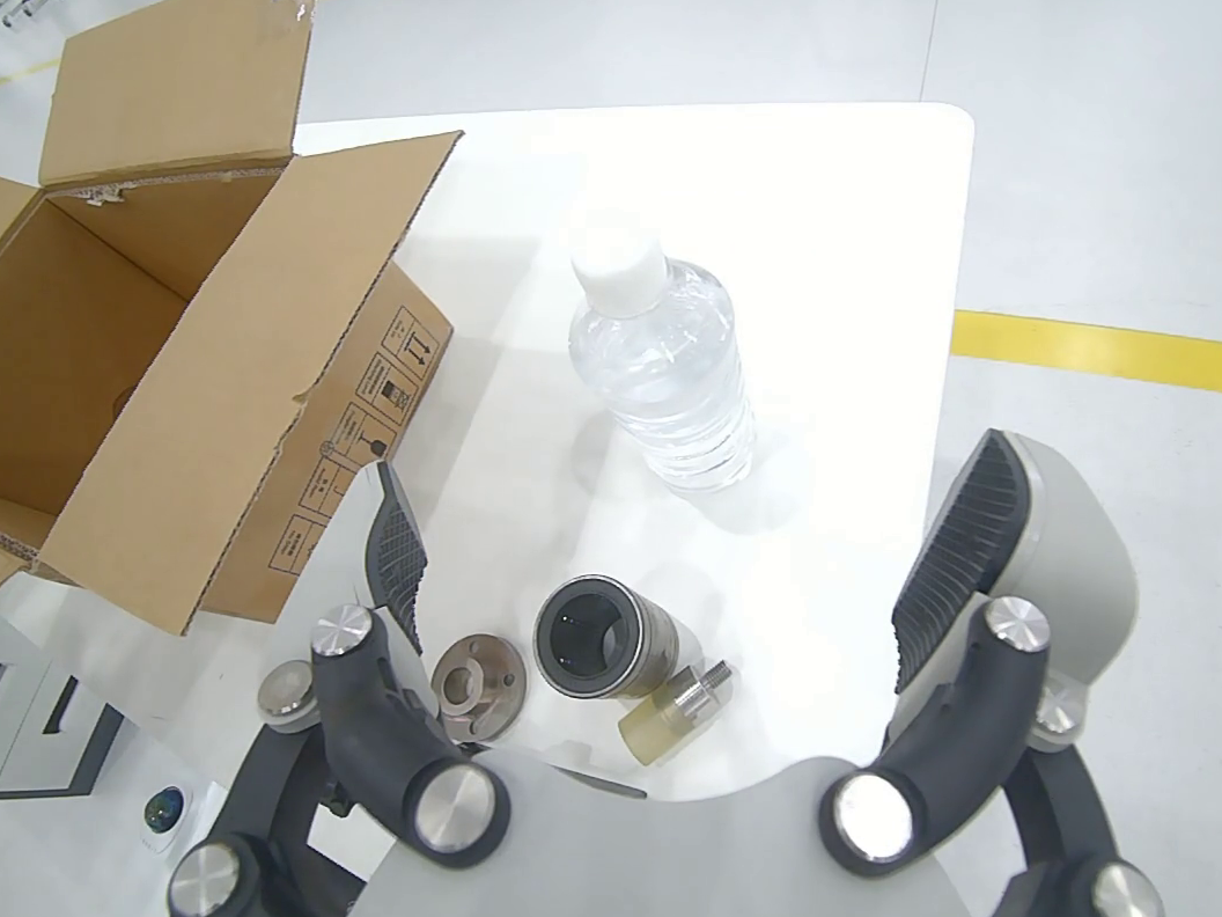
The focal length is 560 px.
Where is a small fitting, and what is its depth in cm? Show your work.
Pixel: (682, 704)
Edge pixels: (629, 749), (731, 669)
Apparent size = √((731 - 629)² + (749 - 669)²) = 130 px
Actual size ≈ 5.9 cm
Depth = focal length · actual size / apparent size = 560 · 5.9 / 130 = 25.4 cm
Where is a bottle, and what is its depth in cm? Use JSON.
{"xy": [662, 375], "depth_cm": 20.8}
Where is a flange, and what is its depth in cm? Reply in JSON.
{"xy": [477, 680], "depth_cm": 28.7}
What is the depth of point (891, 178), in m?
0.387
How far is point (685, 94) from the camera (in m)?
1.477
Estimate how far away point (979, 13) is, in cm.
139.2
